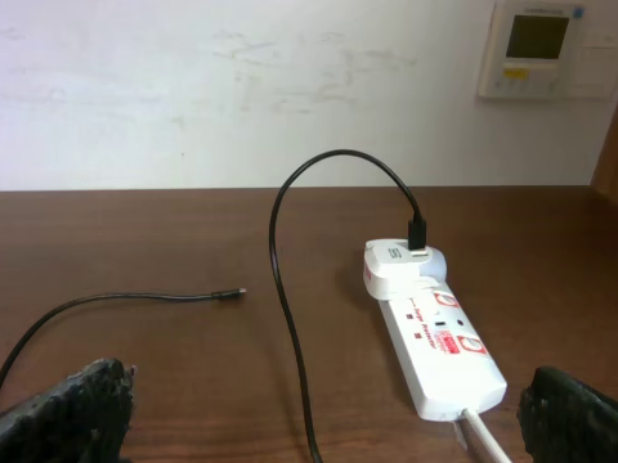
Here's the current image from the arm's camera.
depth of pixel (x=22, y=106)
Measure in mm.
540 mm.
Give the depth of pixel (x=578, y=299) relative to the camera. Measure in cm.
About 40.6 cm.
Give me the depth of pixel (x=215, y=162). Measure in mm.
Estimated at 601 mm.
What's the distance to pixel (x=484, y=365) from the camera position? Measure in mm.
Looks like 295 mm.
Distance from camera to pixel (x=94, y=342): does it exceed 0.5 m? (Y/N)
N.
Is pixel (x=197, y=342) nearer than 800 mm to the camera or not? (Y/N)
Y.
